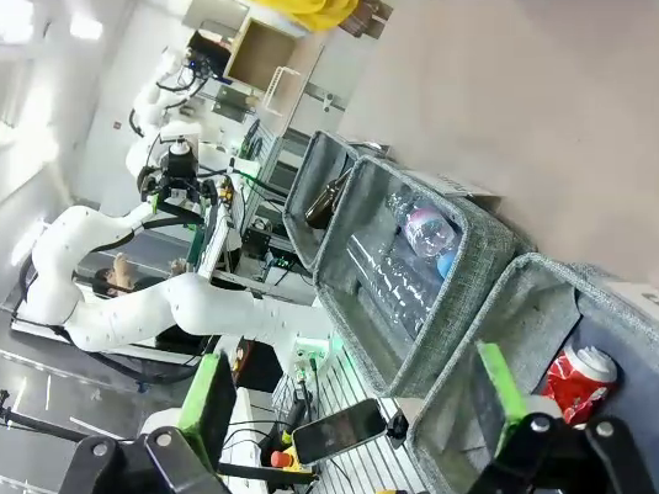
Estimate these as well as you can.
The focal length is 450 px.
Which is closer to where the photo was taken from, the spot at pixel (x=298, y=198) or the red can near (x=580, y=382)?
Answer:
the red can near (x=580, y=382)
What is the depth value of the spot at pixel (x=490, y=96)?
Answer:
565 millimetres
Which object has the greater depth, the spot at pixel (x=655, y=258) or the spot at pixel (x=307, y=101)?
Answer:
the spot at pixel (x=307, y=101)
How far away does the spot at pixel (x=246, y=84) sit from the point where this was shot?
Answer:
2476 millimetres
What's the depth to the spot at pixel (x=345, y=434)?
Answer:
706 millimetres
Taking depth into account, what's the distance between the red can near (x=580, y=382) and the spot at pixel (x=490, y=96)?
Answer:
414 millimetres
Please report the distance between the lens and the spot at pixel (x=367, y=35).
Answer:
2323 millimetres
